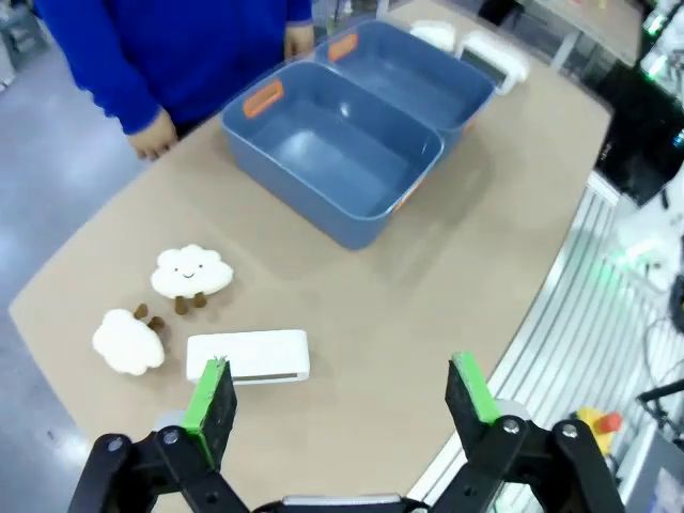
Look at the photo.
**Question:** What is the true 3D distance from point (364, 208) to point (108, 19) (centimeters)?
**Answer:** 50.5

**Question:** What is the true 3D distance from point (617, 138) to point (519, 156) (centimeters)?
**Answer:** 146.1

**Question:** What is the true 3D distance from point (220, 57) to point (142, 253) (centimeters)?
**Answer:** 40.6

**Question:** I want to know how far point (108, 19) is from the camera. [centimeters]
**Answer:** 43.1

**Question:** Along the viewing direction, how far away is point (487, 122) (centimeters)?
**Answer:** 67.9

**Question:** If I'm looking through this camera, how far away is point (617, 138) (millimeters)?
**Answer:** 1549

